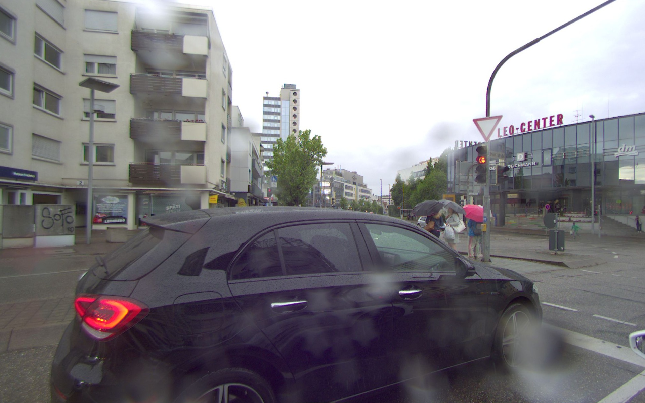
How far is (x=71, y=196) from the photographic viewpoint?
871 inches

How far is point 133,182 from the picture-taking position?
21.6 meters

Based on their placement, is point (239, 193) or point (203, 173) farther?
point (239, 193)

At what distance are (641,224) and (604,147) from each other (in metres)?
9.75

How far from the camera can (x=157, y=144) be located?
75.9 feet

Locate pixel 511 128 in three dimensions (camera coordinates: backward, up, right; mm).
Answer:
(-9588, 2090, 5411)

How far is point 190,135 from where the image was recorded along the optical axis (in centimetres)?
2168

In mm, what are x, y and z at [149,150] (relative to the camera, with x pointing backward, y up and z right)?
(-23538, 3680, -12468)

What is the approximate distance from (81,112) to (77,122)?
684mm

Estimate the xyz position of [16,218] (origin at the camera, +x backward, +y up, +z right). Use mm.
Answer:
(-11409, -471, -10641)

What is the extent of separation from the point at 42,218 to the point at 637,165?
47125 mm

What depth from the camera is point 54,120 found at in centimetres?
2037

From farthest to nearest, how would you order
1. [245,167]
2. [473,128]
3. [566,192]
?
[566,192]
[245,167]
[473,128]

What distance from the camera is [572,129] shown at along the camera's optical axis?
37819 millimetres

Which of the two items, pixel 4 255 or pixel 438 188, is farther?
pixel 438 188

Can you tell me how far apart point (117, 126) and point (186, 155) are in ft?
14.7

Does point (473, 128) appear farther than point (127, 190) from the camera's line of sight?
No

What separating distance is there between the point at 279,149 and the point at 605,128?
3491 cm

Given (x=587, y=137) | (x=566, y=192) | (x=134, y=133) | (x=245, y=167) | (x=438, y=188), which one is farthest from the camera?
(x=438, y=188)

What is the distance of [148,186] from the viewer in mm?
21717

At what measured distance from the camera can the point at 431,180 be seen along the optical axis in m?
67.4

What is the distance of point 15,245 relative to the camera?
446 inches

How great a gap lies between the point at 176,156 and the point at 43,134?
9424 mm
